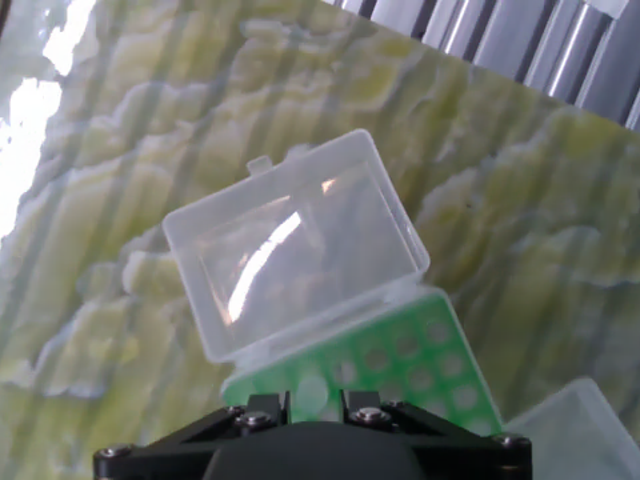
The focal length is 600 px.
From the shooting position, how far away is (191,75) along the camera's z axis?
1.388 ft

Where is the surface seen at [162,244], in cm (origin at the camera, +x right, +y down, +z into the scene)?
(-11.3, 0.3, 43.0)

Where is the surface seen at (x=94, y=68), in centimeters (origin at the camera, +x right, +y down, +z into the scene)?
(-15.8, -12.0, 42.4)

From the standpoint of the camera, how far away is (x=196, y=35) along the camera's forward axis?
421 mm

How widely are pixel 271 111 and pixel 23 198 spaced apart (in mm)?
186

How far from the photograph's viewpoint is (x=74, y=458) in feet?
1.438

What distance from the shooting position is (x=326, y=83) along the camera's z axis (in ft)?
1.385

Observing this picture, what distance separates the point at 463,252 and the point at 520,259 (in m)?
0.041

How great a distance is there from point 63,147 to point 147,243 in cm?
8.9

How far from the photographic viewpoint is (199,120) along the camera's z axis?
425mm

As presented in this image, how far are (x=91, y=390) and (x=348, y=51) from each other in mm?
302

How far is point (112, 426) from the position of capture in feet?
1.433

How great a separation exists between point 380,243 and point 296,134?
0.098 meters

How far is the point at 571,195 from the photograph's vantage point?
1.396 feet

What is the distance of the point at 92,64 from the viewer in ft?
1.389

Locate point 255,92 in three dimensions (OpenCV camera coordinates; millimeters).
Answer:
(-45, -104, 423)

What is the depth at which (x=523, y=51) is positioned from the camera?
0.423 meters

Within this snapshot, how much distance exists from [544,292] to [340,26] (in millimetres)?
237
